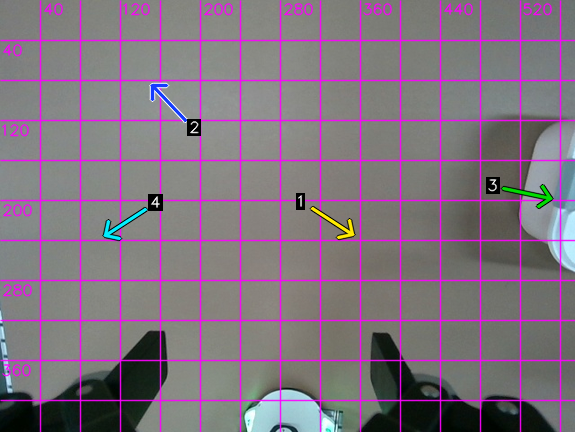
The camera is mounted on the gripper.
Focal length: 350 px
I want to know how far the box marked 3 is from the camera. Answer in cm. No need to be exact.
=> 48
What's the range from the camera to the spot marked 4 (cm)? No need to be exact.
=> 68
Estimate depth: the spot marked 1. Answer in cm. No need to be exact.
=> 64
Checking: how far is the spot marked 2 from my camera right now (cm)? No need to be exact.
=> 62
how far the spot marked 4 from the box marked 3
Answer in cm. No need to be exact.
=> 75
